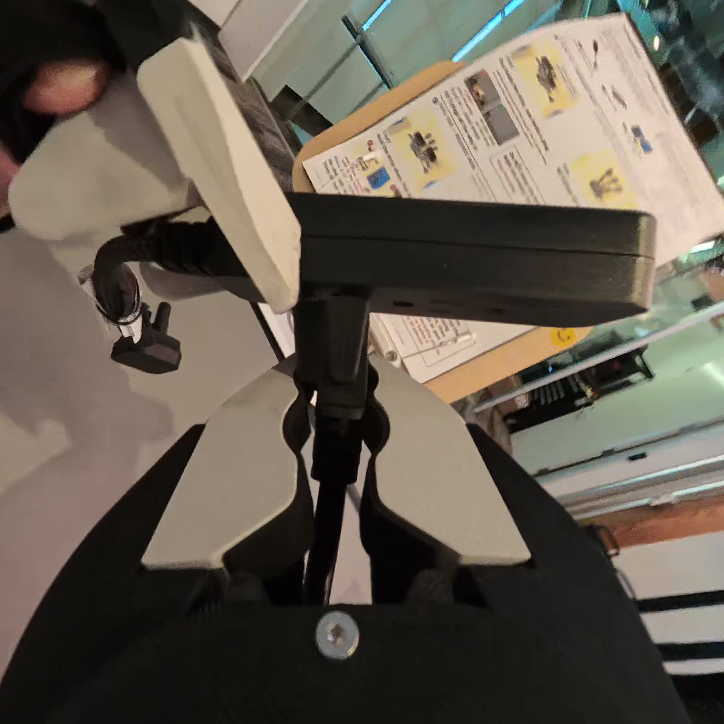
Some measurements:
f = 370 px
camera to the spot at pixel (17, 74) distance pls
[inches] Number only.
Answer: 3.1
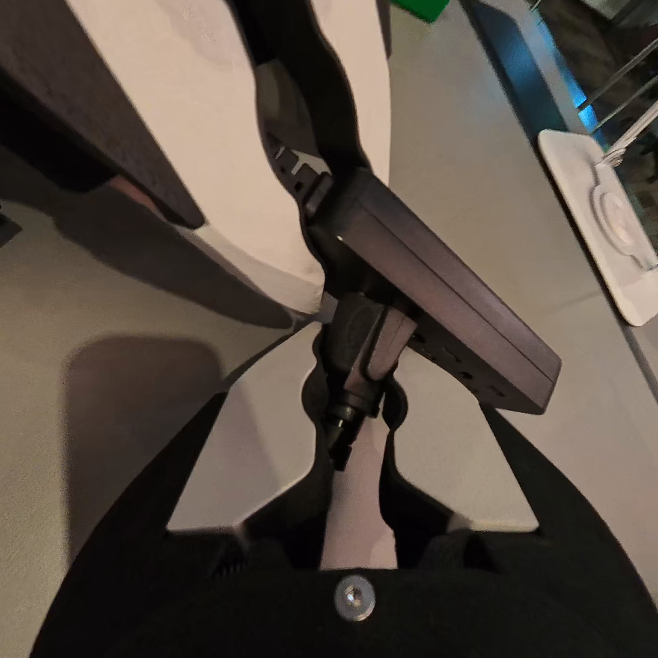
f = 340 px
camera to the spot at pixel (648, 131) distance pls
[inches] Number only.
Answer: 126.2
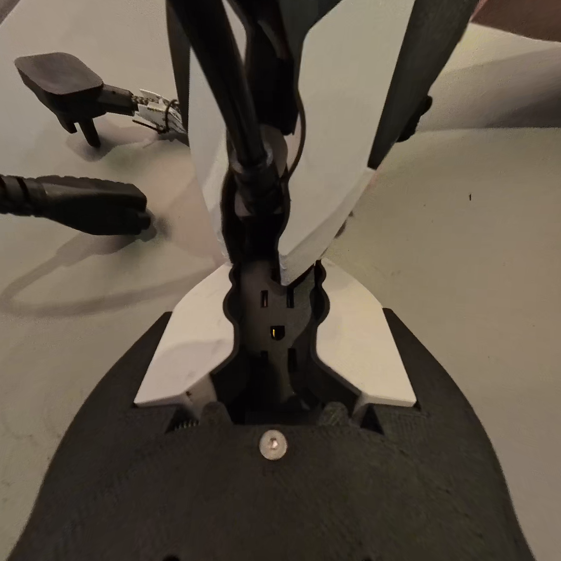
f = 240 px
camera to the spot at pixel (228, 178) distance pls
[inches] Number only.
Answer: 3.6
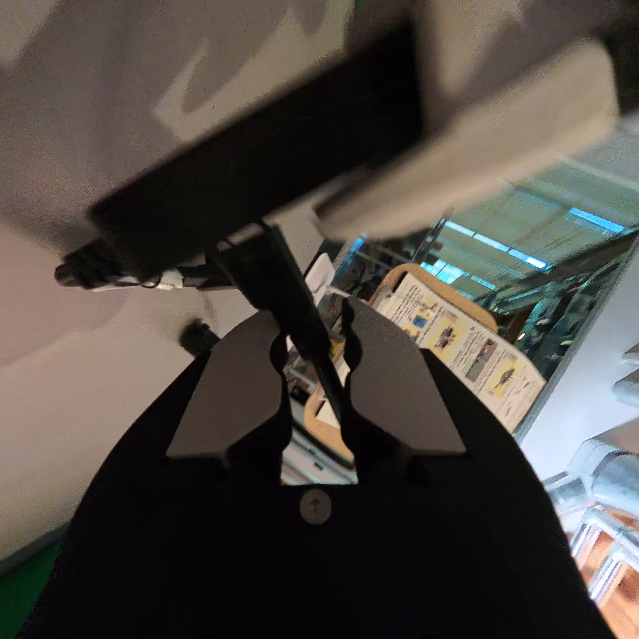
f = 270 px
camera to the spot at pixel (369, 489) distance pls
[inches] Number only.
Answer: 2.1
